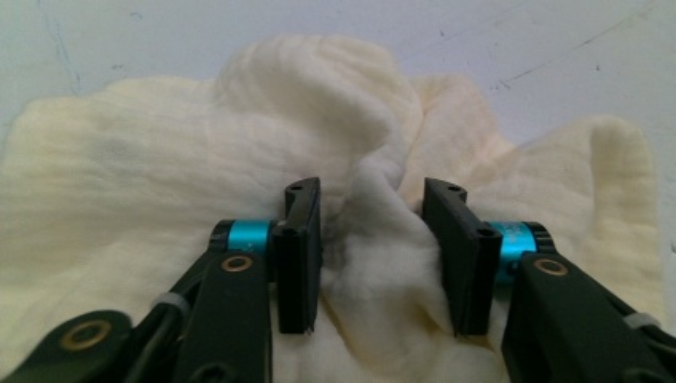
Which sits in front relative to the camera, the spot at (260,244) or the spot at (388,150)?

the spot at (260,244)

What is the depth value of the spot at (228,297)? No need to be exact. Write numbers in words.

six centimetres

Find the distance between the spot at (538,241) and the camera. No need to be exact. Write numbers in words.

eight centimetres

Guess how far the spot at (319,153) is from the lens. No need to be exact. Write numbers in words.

twelve centimetres

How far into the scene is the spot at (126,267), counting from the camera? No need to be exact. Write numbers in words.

ten centimetres

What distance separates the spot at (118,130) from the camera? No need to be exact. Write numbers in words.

eleven centimetres

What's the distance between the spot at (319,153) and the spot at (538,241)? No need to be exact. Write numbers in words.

seven centimetres

